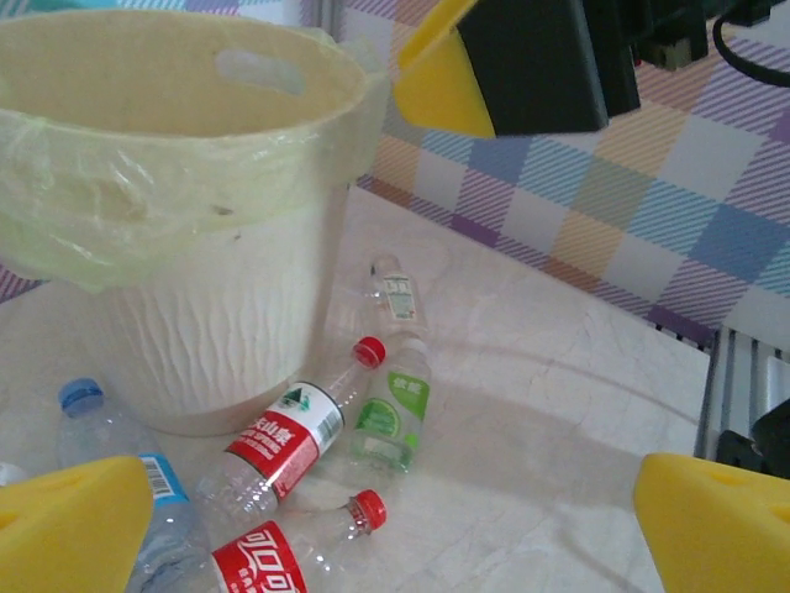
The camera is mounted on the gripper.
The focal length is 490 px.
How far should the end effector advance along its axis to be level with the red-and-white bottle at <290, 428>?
About 244 mm, forward only.
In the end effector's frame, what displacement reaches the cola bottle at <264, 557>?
83 mm to the left, 225 mm down and 146 mm forward, relative to the hand.
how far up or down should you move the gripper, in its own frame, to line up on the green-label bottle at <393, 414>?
The up/down move of the end effector in its own frame that lines it up with the green-label bottle at <393, 414> is 208 mm down.
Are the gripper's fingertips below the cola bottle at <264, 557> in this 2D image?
No.
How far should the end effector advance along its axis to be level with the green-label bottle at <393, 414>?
Something like 273 mm.
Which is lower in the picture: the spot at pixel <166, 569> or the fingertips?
In the picture, the spot at pixel <166, 569> appears lower than the fingertips.
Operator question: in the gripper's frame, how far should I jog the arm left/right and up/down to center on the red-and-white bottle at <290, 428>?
The alignment correction needed for the red-and-white bottle at <290, 428> in the end effector's frame is 80 mm to the left and 199 mm down.
